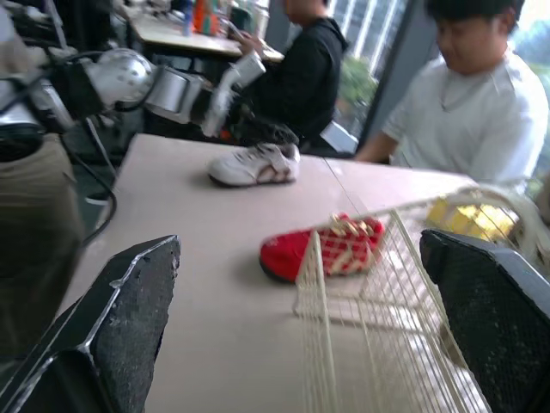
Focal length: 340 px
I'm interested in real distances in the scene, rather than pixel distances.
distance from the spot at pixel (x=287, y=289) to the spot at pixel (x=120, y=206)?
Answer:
~25.0 cm
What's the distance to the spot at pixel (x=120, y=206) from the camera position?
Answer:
~45.3 cm
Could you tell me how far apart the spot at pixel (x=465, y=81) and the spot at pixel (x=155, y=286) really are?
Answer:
~103.5 cm
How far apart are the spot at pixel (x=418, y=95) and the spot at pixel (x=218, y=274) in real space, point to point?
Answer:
~88.4 cm
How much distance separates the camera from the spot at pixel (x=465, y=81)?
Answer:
~89.1 cm
